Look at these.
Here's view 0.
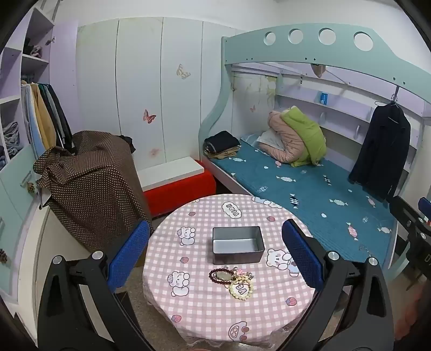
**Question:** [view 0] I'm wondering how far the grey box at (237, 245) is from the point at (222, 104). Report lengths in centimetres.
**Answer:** 148.5

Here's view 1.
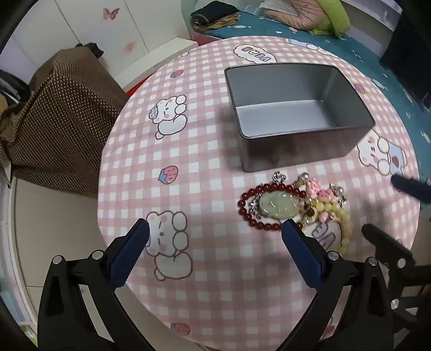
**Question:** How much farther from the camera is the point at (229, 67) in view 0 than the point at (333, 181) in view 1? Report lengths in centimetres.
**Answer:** 130.0

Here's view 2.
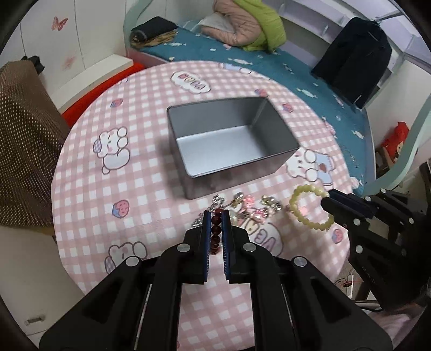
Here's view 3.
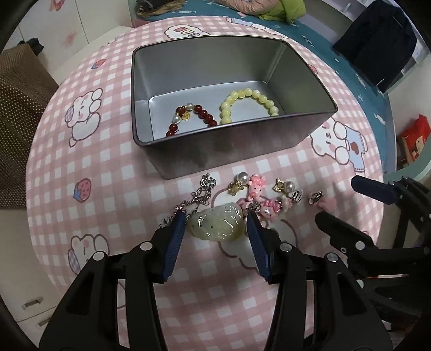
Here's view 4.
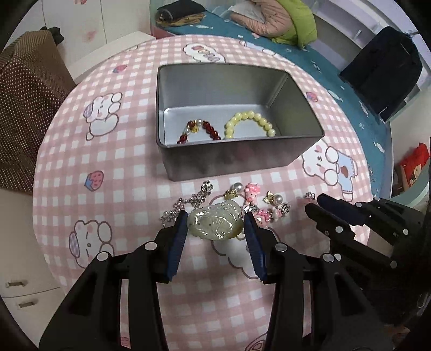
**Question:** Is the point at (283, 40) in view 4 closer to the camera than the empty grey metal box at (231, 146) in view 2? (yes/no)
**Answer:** no

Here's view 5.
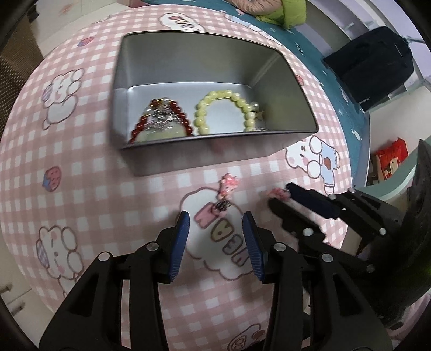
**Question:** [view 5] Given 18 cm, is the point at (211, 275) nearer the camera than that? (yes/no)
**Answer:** yes

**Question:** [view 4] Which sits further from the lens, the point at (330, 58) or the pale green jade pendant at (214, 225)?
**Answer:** point at (330, 58)

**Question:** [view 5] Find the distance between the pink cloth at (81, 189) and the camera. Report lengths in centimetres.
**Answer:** 10.5

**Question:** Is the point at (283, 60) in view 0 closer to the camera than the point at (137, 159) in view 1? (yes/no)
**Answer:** no

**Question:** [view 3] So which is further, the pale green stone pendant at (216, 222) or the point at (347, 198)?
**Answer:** point at (347, 198)

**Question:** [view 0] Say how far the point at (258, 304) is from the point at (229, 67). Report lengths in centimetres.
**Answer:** 181.9

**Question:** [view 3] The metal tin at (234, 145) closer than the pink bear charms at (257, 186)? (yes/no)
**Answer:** yes

